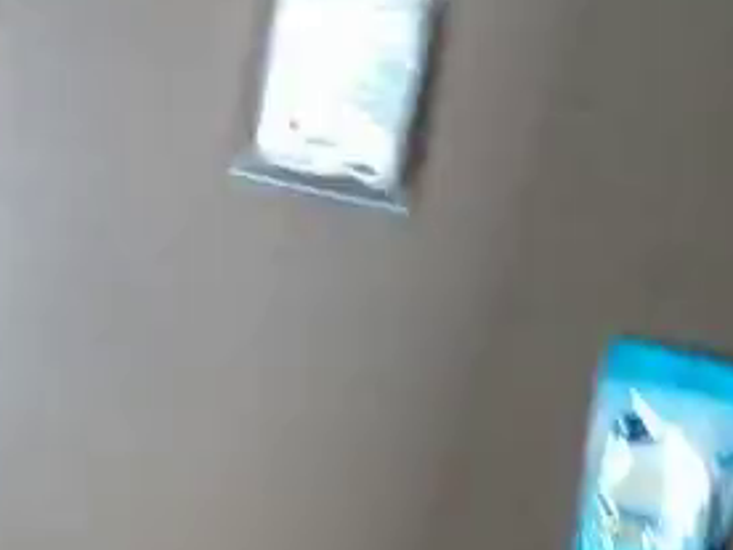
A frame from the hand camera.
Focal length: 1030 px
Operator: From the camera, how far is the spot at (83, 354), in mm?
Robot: ~568 mm
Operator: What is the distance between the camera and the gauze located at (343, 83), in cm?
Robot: ~52.2 cm
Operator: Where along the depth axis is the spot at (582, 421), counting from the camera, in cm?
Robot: ~55.0 cm
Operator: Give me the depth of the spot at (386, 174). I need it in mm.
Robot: ~525 mm
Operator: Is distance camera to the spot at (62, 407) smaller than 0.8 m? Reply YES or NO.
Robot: YES
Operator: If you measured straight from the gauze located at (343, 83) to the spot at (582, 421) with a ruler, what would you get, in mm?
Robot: ~218 mm
